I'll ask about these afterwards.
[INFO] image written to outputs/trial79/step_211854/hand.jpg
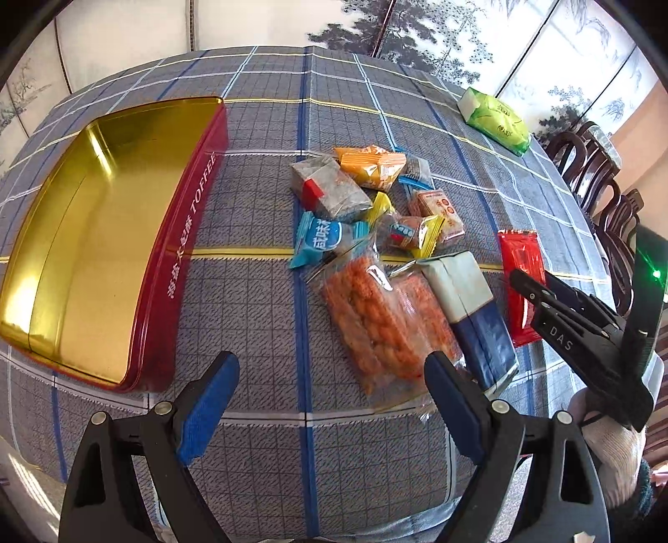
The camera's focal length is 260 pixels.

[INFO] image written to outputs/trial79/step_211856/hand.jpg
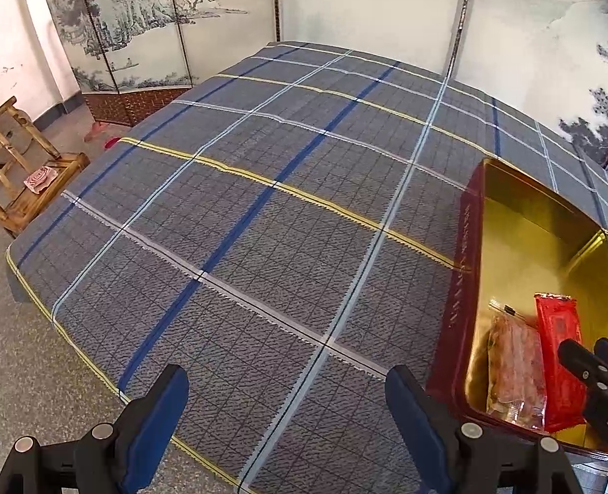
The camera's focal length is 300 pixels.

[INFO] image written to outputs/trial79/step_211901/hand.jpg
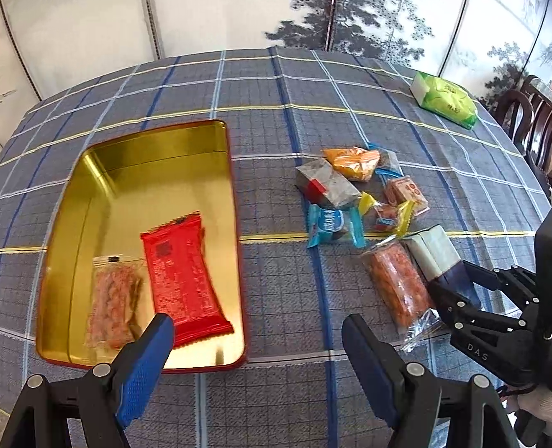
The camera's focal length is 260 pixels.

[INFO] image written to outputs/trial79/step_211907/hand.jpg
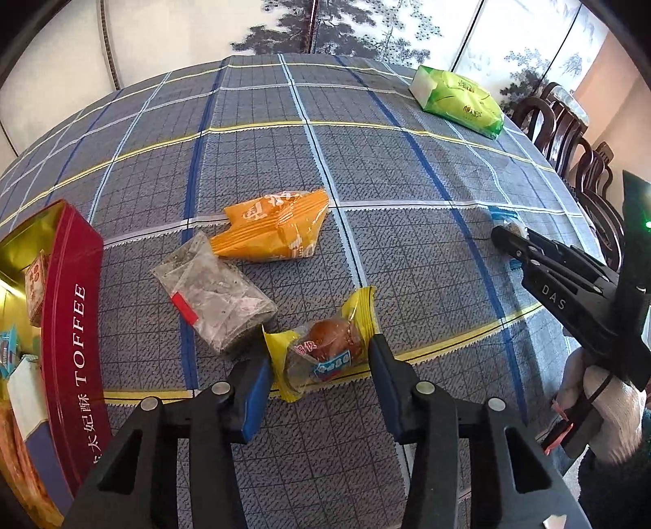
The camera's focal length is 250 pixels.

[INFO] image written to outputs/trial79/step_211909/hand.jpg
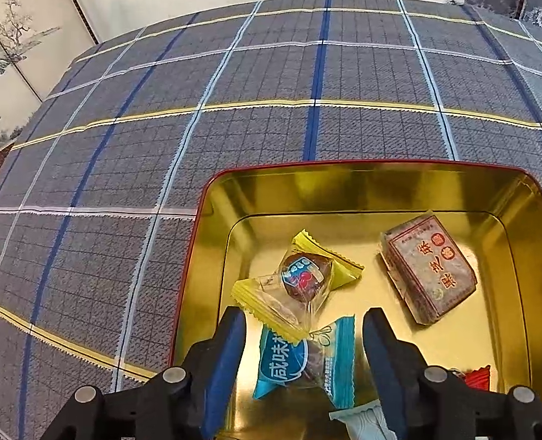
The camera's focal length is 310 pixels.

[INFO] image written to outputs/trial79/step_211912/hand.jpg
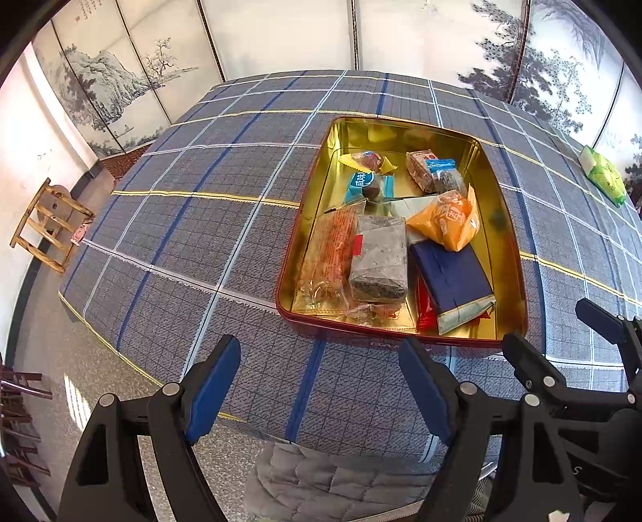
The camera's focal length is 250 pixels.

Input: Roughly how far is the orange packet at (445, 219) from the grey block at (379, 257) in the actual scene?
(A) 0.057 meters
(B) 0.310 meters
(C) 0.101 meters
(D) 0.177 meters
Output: A
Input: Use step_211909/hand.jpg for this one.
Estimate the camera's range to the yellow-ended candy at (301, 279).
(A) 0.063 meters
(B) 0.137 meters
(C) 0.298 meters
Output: B
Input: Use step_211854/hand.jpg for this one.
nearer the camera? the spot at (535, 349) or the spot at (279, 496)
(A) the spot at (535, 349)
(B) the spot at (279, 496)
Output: B
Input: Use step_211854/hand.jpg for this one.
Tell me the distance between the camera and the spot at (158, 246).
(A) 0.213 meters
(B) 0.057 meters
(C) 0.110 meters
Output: C
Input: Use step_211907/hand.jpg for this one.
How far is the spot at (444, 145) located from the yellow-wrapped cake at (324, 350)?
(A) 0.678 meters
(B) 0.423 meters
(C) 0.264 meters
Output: C
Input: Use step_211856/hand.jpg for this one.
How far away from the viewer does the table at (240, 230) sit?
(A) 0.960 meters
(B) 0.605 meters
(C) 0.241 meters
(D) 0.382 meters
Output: C
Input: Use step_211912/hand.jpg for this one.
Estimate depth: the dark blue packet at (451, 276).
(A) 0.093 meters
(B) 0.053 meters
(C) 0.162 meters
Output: C
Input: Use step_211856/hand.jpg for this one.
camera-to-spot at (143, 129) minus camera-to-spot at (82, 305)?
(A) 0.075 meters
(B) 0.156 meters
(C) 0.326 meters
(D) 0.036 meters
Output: B
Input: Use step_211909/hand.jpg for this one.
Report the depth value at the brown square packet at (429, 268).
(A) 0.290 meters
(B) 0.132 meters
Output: B
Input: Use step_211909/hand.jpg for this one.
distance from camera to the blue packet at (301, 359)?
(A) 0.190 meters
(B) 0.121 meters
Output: B
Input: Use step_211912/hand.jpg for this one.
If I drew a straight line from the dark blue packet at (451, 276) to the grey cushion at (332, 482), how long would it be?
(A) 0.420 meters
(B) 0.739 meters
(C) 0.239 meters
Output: C
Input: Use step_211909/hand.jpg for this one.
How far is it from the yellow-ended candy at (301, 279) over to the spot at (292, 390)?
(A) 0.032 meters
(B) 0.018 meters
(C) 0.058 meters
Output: C
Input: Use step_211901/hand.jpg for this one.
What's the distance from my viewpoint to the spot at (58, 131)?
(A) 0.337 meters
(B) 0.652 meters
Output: A
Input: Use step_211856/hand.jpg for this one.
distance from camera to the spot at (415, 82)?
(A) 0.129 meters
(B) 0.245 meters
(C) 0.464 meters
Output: C
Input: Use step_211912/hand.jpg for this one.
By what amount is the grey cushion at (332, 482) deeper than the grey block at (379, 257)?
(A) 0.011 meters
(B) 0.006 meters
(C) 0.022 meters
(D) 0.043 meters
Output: D
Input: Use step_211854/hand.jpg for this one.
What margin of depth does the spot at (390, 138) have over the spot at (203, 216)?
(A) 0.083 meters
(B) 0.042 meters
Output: A
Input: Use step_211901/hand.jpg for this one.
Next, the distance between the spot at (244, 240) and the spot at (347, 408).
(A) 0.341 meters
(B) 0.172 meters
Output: B
